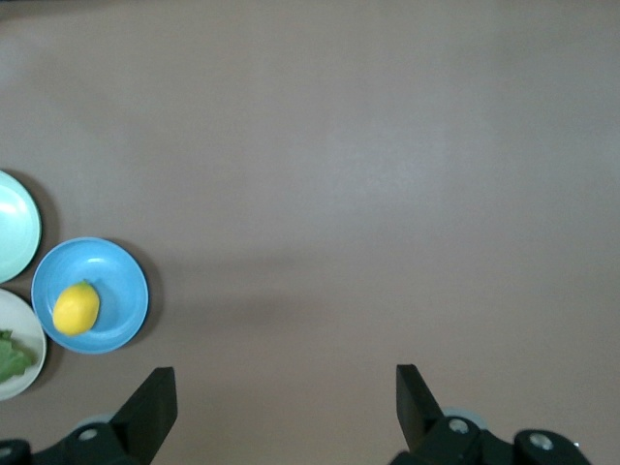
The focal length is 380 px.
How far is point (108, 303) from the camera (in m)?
0.64
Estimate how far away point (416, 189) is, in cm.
62.9
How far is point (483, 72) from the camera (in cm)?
61.2
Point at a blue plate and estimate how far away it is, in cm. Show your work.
Pixel: (121, 281)
Endpoints: (64, 241), (117, 348)
Span in the image = sqrt((117 - 64)^2 + (348 - 241)^2) = 119 px
Physical span ≈ 20.1 cm
Depth = focal length * physical span / span in the image = 380 * 20.1 / 119 = 64.2 cm
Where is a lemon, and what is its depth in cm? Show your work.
Pixel: (76, 308)
Endpoints: (61, 294), (92, 326)
Span in the image = sqrt((92 - 61)^2 + (326 - 294)^2) = 45 px
Physical span ≈ 6.9 cm
Depth = focal length * physical span / span in the image = 380 * 6.9 / 45 = 58.3 cm
